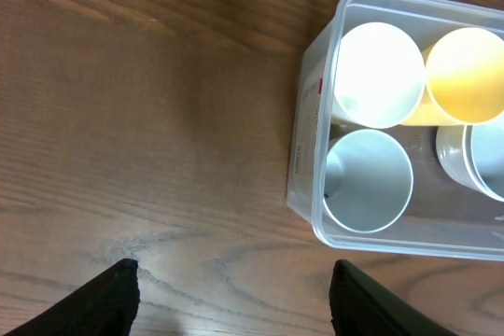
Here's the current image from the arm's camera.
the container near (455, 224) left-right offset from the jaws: Right 9.9 inches.
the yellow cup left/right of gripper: Right.
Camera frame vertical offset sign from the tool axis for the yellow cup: Up.
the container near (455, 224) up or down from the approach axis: Down.
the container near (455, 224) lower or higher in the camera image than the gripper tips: Higher.
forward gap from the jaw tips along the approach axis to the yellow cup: 7.5 inches.
